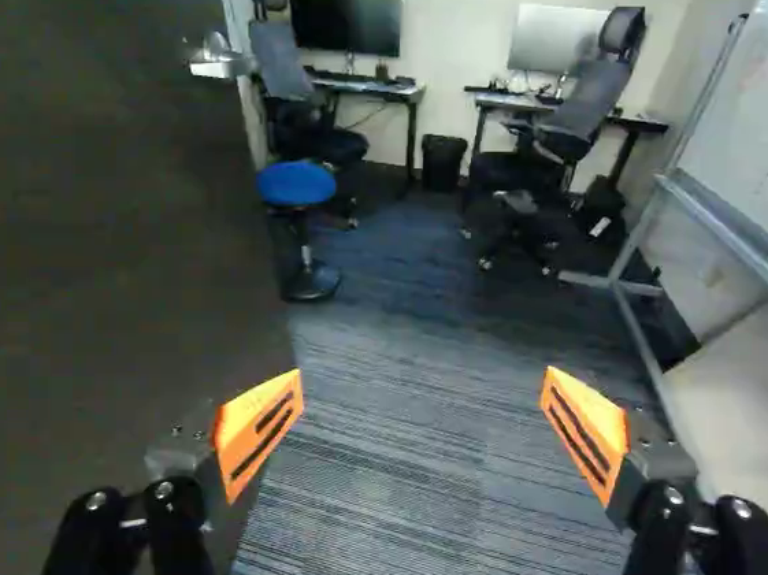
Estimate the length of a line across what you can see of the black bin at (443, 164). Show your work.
Actual span ~ 32.0 cm
Edges: (423, 162), (460, 166)
Span in the image = sqrt((460 - 423)**2 + (166 - 162)**2) = 37 px
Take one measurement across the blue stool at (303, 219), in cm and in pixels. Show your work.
Actual span ~ 61.2 cm
Edges: (290, 161), (323, 299)
Span in the image = sqrt((323 - 290)**2 + (299 - 161)**2) = 142 px
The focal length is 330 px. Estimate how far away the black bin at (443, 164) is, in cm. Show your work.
Depth = focal length * actual span / span in the image = 330 * 32.0 / 37 = 285.4 cm
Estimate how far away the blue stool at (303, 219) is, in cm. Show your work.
Depth = focal length * actual span / span in the image = 330 * 61.2 / 142 = 142.2 cm
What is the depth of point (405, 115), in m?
2.86
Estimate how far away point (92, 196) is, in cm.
38.6
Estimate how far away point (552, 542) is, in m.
0.91
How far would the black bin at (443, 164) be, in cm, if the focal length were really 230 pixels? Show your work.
Depth = focal length * actual span / span in the image = 230 * 32.0 / 37 = 198.9 cm
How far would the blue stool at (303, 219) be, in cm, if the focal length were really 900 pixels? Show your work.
Depth = focal length * actual span / span in the image = 900 * 61.2 / 142 = 387.9 cm
